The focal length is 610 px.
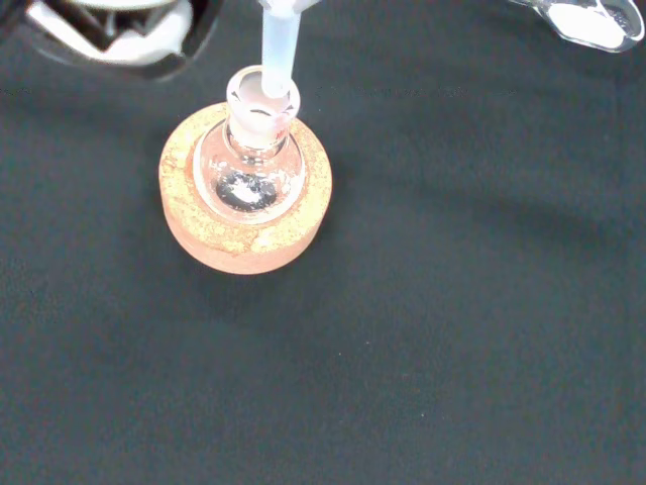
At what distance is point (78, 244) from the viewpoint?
0.28 meters

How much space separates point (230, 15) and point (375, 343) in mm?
197

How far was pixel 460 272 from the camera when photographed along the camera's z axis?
12.52 inches

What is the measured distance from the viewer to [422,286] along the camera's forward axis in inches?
12.25

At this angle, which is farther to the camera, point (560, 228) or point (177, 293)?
point (560, 228)

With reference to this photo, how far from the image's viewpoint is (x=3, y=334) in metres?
0.27

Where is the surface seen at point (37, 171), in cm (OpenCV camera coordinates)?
(-13.6, -3.4, 29.3)

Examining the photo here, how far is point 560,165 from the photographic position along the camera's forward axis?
0.35m

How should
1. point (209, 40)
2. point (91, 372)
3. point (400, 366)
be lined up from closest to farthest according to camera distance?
1. point (91, 372)
2. point (400, 366)
3. point (209, 40)

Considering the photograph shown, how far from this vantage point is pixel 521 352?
1.015ft

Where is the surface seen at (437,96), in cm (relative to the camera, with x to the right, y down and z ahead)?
(6.4, -8.4, 35.4)

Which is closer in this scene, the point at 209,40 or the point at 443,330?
the point at 443,330

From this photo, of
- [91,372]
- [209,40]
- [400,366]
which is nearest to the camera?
[91,372]

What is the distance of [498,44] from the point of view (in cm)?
37.5

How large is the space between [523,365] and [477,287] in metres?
0.04

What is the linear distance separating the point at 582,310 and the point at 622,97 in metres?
0.14

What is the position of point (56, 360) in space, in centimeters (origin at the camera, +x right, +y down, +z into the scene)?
(-11.5, 5.0, 26.6)

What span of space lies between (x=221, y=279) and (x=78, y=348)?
68 millimetres

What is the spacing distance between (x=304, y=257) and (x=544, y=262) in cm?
12.9

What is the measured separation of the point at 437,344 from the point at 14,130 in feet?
0.75

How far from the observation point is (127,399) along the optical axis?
266 mm

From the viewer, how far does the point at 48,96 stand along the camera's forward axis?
1.007 ft
